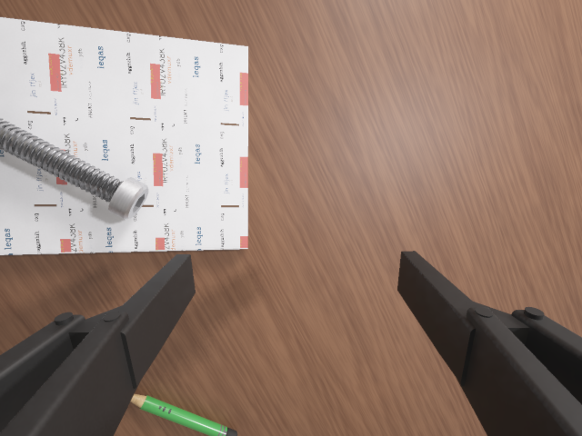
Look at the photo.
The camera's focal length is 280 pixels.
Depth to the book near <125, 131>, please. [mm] 182
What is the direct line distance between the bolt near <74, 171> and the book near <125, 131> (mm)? 39
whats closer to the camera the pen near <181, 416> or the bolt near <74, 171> bolt
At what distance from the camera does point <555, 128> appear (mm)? 264
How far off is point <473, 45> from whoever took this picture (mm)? 238
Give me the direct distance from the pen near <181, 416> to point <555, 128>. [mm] 404
